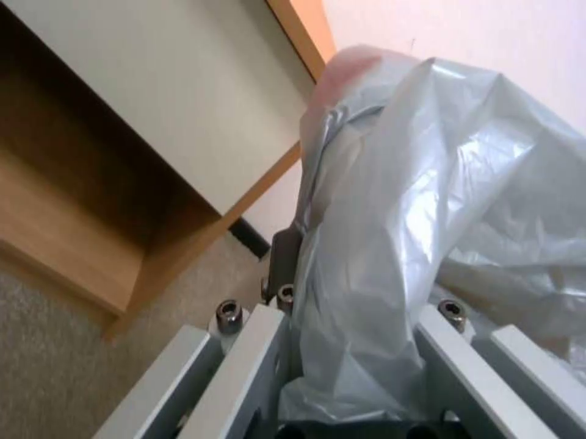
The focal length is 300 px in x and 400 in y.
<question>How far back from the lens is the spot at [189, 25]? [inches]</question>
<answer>8.3 inches from the camera.</answer>
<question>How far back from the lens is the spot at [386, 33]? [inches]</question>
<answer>21.2 inches from the camera.</answer>
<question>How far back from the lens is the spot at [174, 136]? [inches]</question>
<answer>10.1 inches from the camera.</answer>
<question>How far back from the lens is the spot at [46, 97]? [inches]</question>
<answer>17.3 inches from the camera.</answer>
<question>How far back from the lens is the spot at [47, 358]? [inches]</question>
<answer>15.4 inches from the camera.</answer>
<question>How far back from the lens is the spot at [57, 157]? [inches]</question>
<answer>16.5 inches from the camera.</answer>
